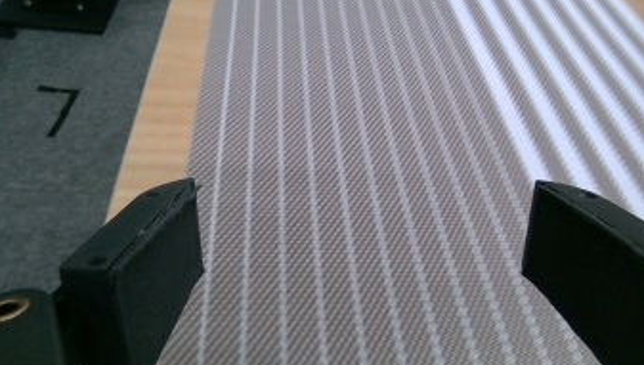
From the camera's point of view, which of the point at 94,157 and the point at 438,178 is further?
the point at 94,157

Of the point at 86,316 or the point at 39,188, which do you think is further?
the point at 39,188

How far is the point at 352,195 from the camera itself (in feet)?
0.557

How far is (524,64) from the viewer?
9.56 inches

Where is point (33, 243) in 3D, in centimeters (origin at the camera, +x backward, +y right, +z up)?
(-80.2, -55.7, -11.8)

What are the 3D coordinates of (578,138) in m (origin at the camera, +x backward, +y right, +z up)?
(-0.209, 0.131, 0.022)

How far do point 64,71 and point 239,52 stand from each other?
110.3 cm

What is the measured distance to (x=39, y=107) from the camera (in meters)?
1.002

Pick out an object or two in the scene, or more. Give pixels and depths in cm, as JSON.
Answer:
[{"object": "grey striped woven placemat", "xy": [381, 123], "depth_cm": 19.6}]

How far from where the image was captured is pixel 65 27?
3.851ft

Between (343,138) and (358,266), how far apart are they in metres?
0.062

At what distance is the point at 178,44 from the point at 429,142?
0.134 m

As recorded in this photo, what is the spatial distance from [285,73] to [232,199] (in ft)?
0.260

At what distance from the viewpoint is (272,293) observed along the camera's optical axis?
5.57 inches

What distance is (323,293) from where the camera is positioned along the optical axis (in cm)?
14.4

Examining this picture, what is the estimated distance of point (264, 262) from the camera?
148mm

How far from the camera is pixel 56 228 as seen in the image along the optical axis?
82.7 cm

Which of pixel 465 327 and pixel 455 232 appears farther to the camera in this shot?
pixel 455 232
